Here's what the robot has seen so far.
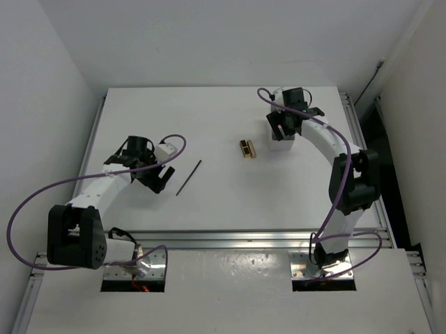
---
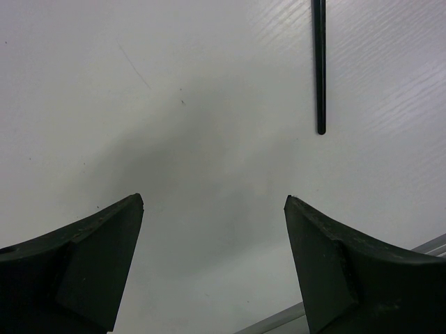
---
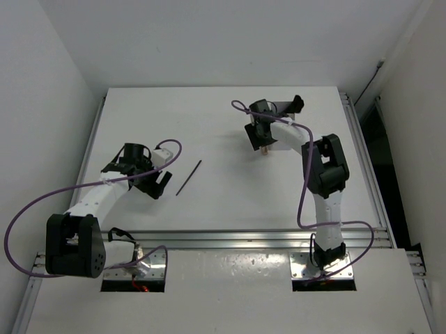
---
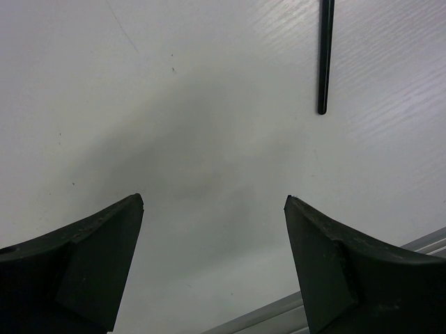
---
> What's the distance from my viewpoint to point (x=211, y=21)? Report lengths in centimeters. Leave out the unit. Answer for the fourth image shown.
16.7
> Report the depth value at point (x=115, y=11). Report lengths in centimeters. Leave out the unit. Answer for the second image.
18.1
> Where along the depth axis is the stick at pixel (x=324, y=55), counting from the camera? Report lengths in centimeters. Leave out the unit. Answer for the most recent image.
16.6
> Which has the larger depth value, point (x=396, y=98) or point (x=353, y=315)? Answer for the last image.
point (x=396, y=98)
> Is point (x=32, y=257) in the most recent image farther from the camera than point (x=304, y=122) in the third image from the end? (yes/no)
No
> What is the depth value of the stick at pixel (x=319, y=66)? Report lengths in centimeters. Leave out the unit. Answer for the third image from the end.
17.8
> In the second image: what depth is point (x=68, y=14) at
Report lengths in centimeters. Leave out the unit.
18.4
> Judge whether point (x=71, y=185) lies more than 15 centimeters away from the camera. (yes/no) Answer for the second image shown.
Yes
